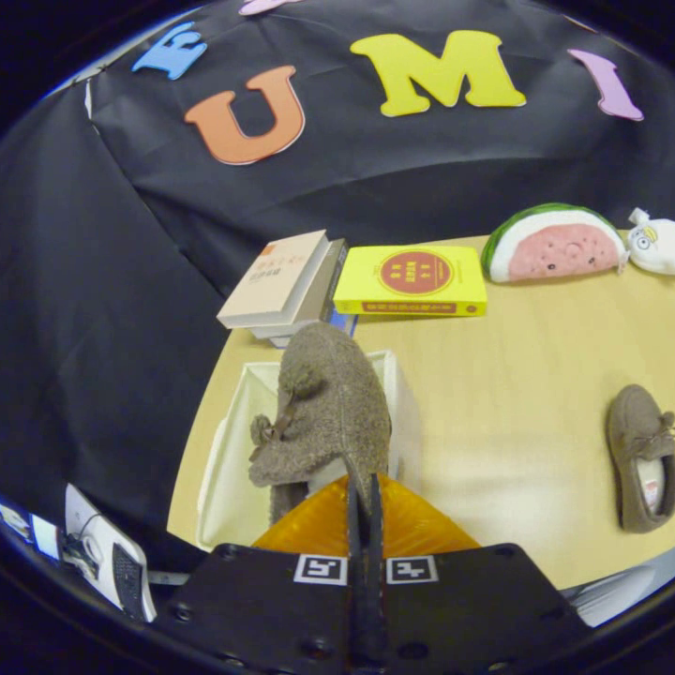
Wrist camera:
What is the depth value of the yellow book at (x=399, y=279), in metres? 0.538 m
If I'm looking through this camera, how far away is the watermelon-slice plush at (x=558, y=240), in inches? 17.7 in
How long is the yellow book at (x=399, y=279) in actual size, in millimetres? 268 mm
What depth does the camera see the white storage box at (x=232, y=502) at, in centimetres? 25.6 cm
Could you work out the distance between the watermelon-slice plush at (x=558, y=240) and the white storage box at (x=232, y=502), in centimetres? 66.8 cm
